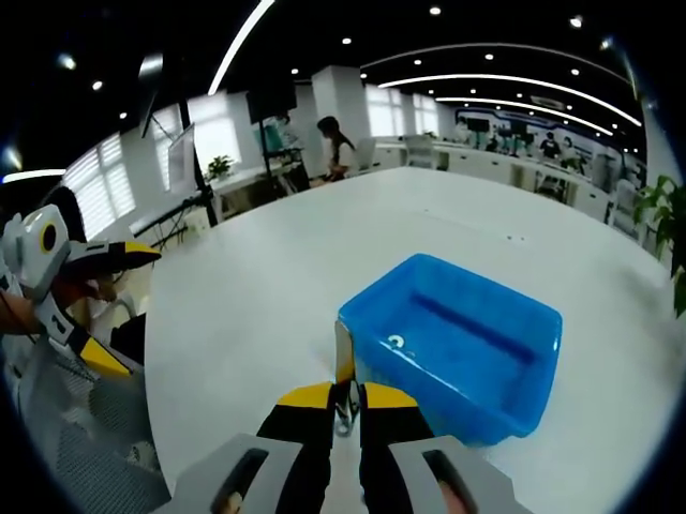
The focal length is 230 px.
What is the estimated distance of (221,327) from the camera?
0.249 m

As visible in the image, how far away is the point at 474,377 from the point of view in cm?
15.8

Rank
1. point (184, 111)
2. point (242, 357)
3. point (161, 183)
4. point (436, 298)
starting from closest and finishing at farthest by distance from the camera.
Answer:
point (242, 357) < point (436, 298) < point (184, 111) < point (161, 183)

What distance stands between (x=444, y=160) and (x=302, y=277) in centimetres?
279.0

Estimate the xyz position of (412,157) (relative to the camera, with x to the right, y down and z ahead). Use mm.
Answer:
(856, -1496, 2577)

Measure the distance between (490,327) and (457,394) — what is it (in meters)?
0.109

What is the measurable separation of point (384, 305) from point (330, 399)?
0.465 feet

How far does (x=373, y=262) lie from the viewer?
1.081ft

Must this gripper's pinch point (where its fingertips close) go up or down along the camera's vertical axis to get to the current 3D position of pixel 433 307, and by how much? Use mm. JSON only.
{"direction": "up", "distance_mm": 25}

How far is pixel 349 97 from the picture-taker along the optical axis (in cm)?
311.3

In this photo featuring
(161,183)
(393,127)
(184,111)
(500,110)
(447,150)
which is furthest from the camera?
(393,127)

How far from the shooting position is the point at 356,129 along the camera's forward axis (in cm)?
351.3

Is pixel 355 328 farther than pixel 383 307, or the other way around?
pixel 383 307

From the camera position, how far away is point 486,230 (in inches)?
14.96

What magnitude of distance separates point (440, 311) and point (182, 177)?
0.844 meters

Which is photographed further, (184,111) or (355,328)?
(184,111)

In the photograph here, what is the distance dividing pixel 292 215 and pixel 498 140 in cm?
543.0

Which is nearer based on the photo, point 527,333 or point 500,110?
point 527,333

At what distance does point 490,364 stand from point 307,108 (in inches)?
194.75

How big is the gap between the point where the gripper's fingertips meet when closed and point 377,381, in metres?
0.061

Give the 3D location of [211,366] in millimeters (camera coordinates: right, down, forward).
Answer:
(-144, 100, 199)

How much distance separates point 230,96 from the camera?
2.764 m

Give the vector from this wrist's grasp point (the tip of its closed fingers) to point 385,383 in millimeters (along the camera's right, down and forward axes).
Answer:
(29, 30, 46)

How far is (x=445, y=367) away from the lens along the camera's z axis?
6.81 inches

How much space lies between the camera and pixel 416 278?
9.35 inches

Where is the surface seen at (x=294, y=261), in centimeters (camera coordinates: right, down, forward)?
(-8.3, -1.9, 35.9)

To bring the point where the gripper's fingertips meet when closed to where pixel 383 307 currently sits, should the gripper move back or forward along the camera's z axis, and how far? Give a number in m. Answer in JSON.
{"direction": "forward", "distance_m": 0.090}
